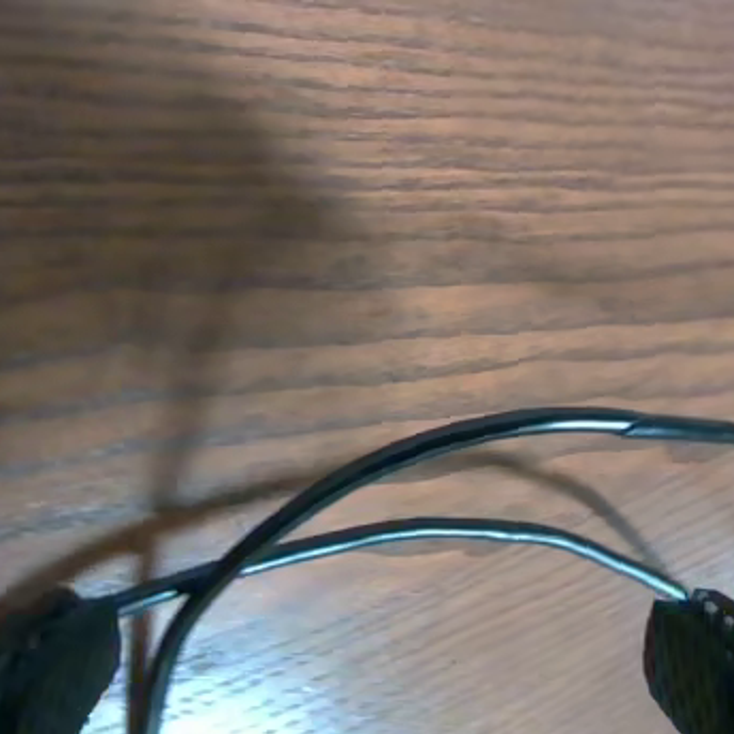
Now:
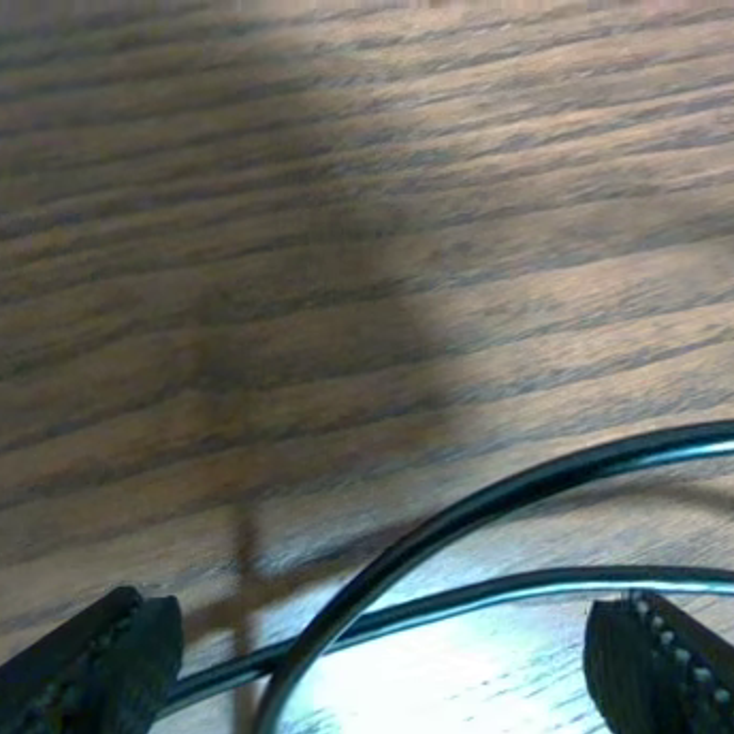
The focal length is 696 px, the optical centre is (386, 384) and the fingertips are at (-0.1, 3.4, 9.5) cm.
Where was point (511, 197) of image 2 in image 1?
[399, 225]
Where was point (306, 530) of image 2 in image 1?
[214, 476]
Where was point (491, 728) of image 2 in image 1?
[345, 659]
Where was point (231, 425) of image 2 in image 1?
[160, 380]
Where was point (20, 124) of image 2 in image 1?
[0, 85]
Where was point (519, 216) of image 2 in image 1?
[404, 241]
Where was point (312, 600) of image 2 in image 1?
[212, 536]
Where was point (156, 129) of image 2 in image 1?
[125, 116]
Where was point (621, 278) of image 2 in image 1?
[473, 302]
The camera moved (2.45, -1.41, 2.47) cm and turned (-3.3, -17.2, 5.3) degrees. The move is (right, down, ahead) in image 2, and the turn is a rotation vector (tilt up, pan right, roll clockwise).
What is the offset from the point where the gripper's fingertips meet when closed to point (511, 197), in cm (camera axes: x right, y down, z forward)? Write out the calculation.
Same point in image 1: (399, 225)
Lens distortion: small
With the camera's turn undone = (399, 225) rotated by (3.3, 17.2, -5.3) degrees = (599, 162)
Parallax in x = 599 − 511 = 88 px
Pixels from centre = 599 − 386 = 213 px
Depth = (focal length × move right − pixels from centre × move ahead) ÷ parallax = (696 × 2.45 − 213 × 2.47) ÷ 88 = (1705.2 − 526.11) ÷ 88 = 1179.09 ÷ 88 = 13.4 cm
Right of the camera = (x − centre x) × depth ÷ focal length = (511 − 386) × 13.4 ÷ 696 = 2.4 cm
Down from the camera = (y − centre y) × depth ÷ focal length = (197 − 384) × 13.4 ÷ 696 = -3.6 cm
From the fingertips = (right, down, depth) − fingertips = (2.4, -3.6, 13.4) − (-0.1, 3.4, 9.5) = (2.5, -7.0, 3.9) cm
Between the fingers? no
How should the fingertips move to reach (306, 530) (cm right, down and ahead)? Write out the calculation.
Same point in image 1: (214, 476)
Lens distortion: small
With the camera's turn undone = (214, 476) rotated by (3.3, 17.2, -5.3) degrees = (434, 439)
Parallax in x = 434 − 306 = 128 px
Pixels from centre = 434 − 386 = 48 px
Depth = (focal length × move right − pixels from centre × move ahead) ÷ parallax = (696 × 2.45 − 48 × 2.47) ÷ 128 = (1705.2 − 118.56) ÷ 128 = 1586.64 ÷ 128 = 12.4 cm
Right of the camera = (x − centre x) × depth ÷ focal length = (306 − 386) × 12.4 ÷ 696 = -1.4 cm
Down from the camera = (y − centre y) × depth ÷ focal length = (530 − 384) × 12.4 ÷ 696 = 2.6 cm
From the fingertips = (right, down, depth) − fingertips = (-1.4, 2.6, 12.4) − (-0.1, 3.4, 9.5) = (-1.3, -0.8, 2.9) cm
Between the fingers? no
